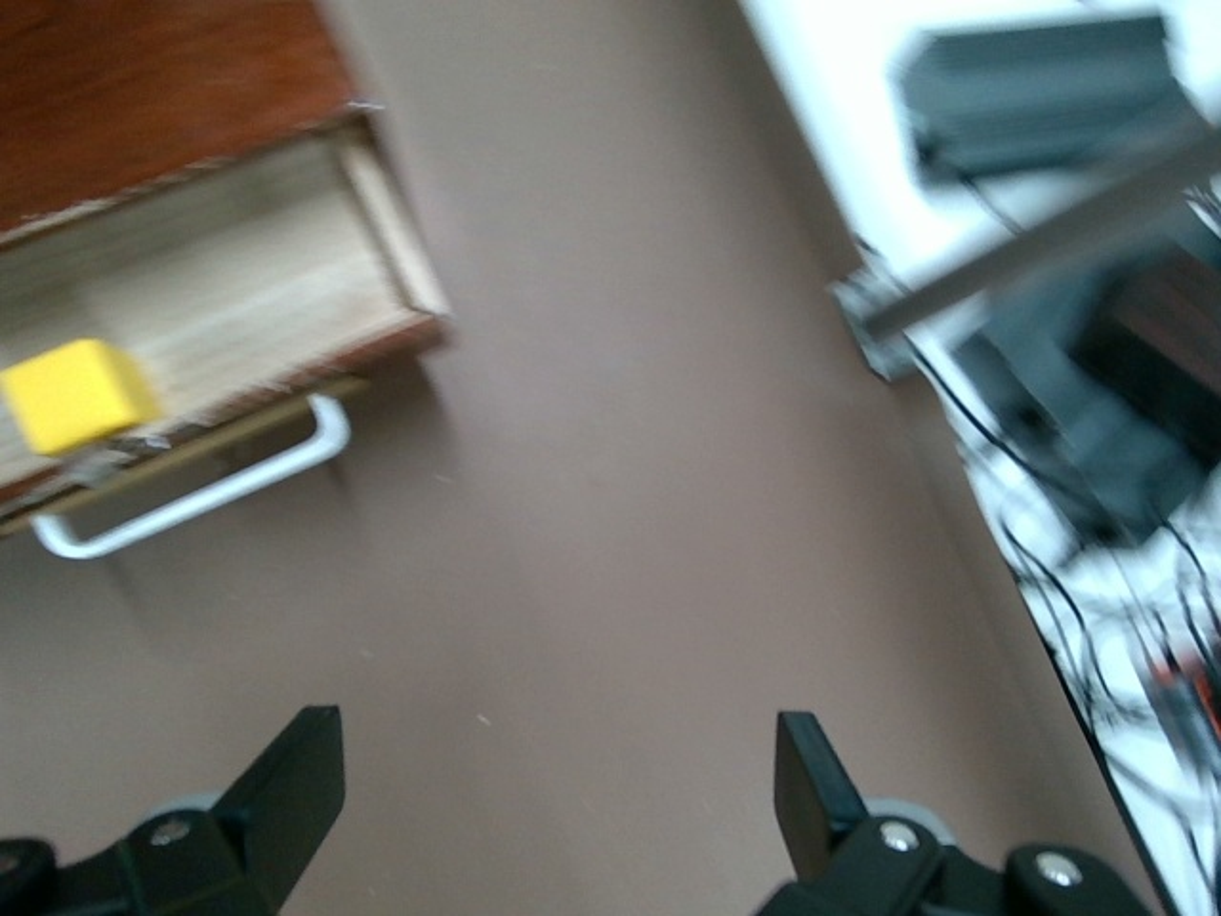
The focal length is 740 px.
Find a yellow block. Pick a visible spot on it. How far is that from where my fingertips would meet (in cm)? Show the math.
Where the fingertips would meet: at (566, 729), depth: about 16.4 cm
Yellow block: at (82, 392), depth: about 39.0 cm
Forward = object depth - fingertip depth = 39.0 - 16.4 = 22.6 cm
Right of the fingertips: about -27.3 cm
Down from the fingertips: about -9.6 cm
Total distance = sqrt(forward^2 + right^2 + down^2) = sqrt(22.6^2 + (-27.3)^2 + (-9.6)^2) = 36.7 cm
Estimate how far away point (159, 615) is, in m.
0.54
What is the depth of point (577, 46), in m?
0.63
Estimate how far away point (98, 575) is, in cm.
53.3
